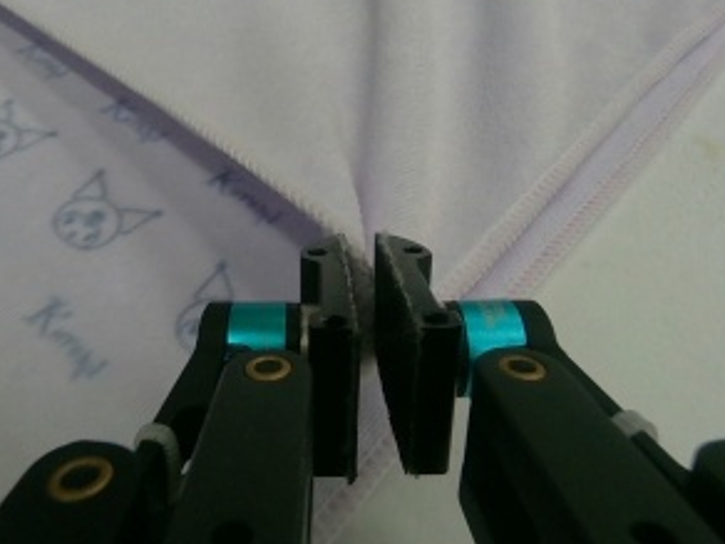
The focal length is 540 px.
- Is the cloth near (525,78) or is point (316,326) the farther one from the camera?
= cloth near (525,78)
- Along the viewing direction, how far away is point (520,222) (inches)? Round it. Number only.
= 6
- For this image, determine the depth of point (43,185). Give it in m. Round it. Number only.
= 0.15
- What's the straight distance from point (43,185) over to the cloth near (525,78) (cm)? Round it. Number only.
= 16
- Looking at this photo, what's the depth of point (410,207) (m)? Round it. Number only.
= 0.14
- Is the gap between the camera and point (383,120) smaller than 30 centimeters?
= yes
